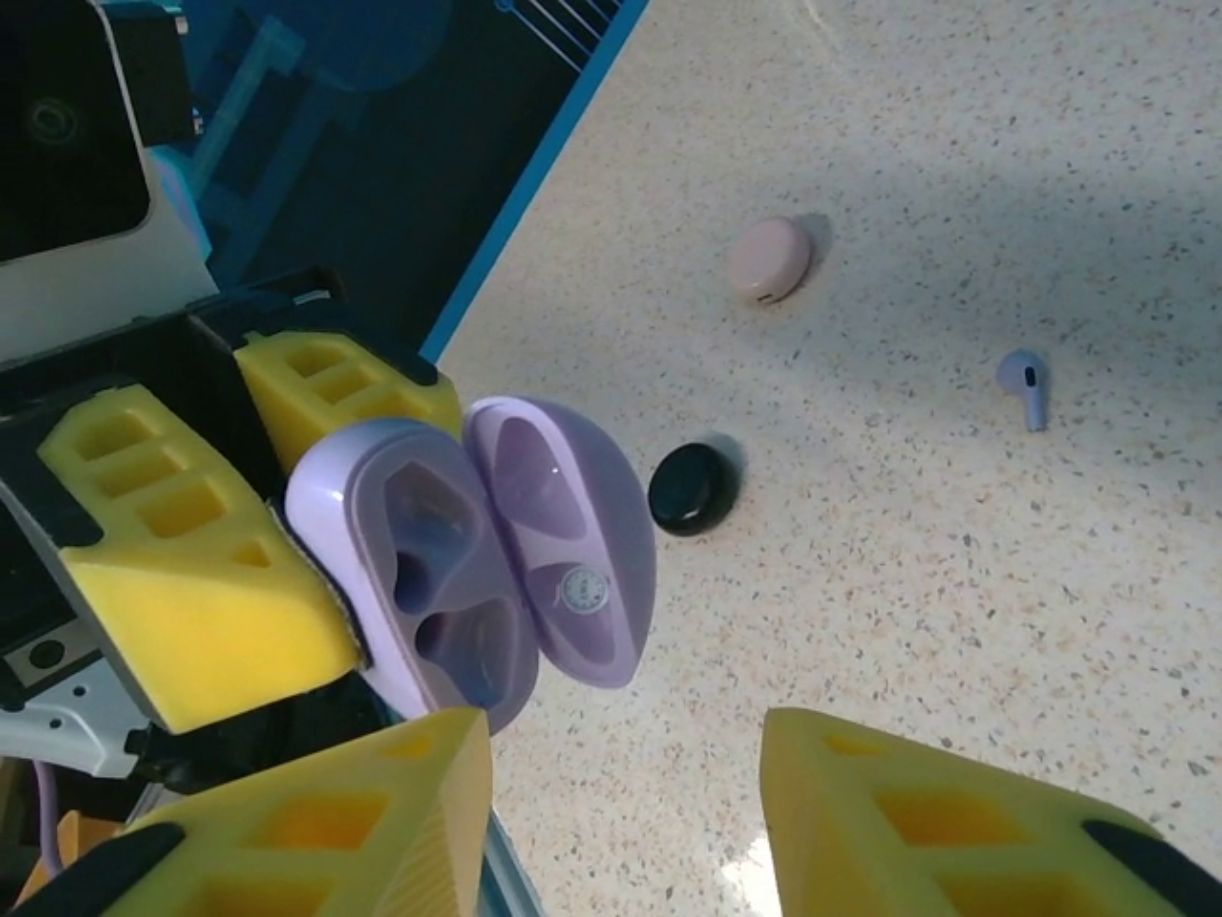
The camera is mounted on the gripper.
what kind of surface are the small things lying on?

a pale speckled tabletop

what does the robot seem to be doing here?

it looks like it's putting earbuds into an open case held by another gripper.

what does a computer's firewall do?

blocks unwanted network traffic

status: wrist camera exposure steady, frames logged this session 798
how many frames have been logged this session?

798 frames have been logged this session.

checking depth order, the pale pink rounded case near 774,258 or the lavender stemmed earbud near 1026,388 nearer the camera?

The lavender stemmed earbud

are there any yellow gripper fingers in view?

yes, there are yellow gripper fingers in view.

How wide is the pale pink rounded case near 774,258, so I know how far to open the claw, in millimetres?

Approx. 47mm

